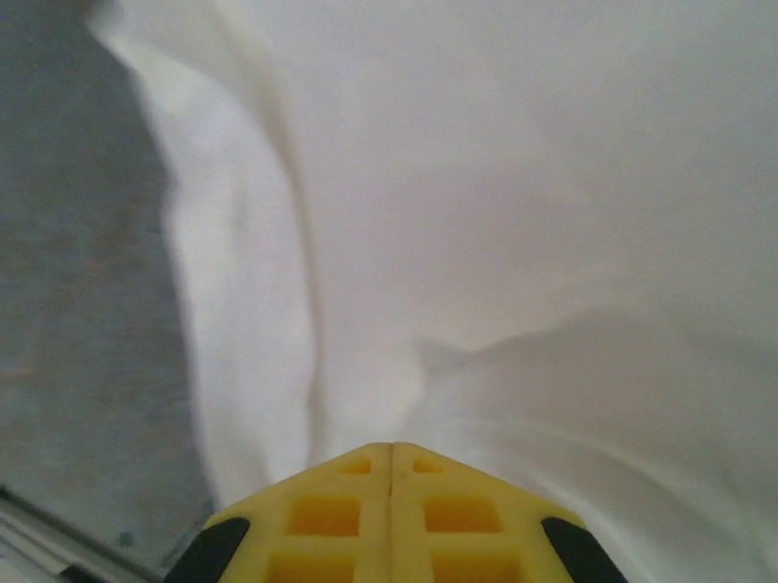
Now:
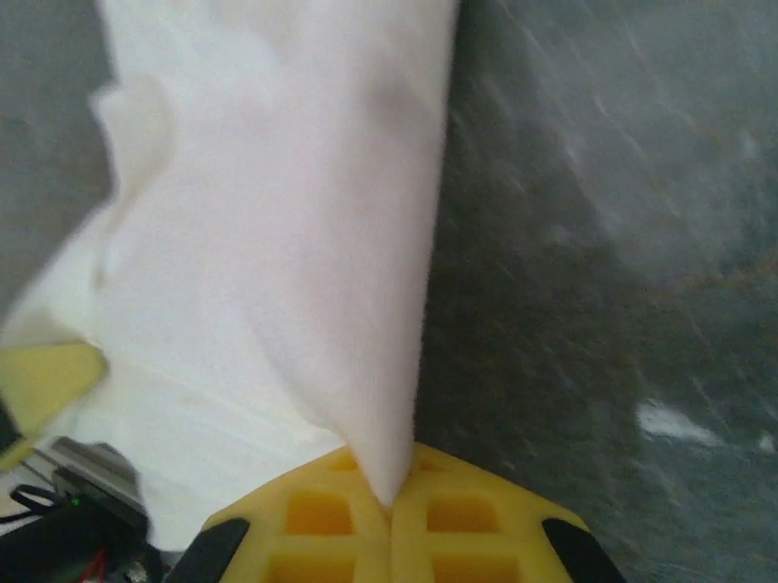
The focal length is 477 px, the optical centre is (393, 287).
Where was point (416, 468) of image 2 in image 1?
on the gripper
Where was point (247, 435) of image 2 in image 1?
out of view
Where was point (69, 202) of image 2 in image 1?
[63, 277]
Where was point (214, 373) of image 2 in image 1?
out of view
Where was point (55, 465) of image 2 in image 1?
[60, 563]
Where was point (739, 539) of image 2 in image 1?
out of view
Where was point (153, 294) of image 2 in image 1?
hidden
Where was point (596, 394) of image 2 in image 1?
out of view
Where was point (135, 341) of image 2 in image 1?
hidden
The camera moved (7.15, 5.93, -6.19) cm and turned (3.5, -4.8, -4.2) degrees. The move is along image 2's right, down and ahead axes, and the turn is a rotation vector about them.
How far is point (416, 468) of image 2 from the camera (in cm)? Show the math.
Same point in image 1: it moves with the camera, so can't triangulate
Estimated depth ≈ 7.9 cm
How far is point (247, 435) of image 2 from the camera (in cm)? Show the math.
Same point in image 1: out of view, so can't triangulate
Estimated depth ≈ 16.9 cm
